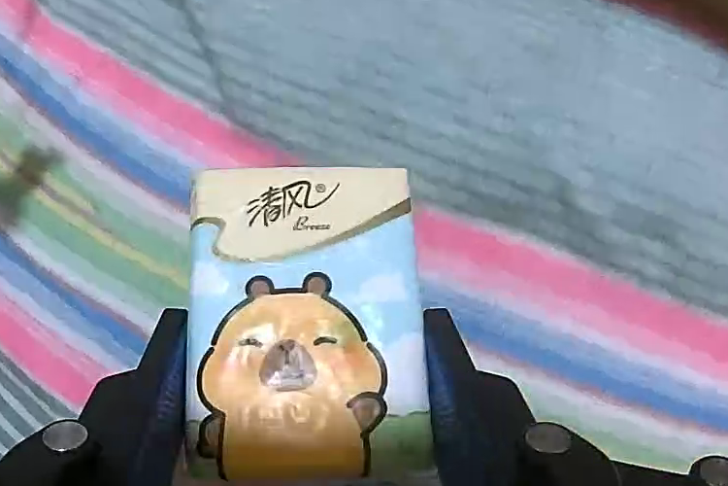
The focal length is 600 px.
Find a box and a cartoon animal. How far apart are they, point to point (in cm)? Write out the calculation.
Box: at (305, 295), depth ≈ 10.7 cm
Cartoon animal: at (294, 383), depth ≈ 9.9 cm
Gap across the image ≈ 1.4 cm
Depth gap = 10.7 − 9.9 = 0.8 cm
Straight-line distance = √(gap across the image² + depth gap²) = √(1.4² + 0.8²) = 1.6 cm
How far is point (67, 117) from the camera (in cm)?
17.0
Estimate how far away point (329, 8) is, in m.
0.166
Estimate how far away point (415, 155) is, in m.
0.148
